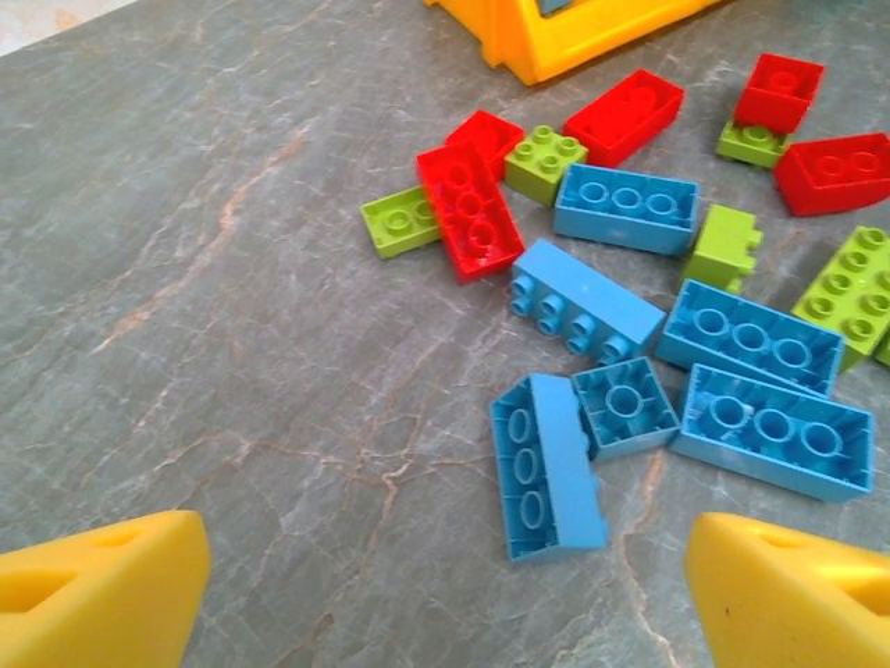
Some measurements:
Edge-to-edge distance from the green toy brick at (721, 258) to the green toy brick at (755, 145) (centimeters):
6.7 centimetres
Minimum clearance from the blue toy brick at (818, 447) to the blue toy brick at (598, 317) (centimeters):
1.9 centimetres
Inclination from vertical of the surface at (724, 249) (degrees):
89 degrees
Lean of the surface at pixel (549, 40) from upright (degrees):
40 degrees
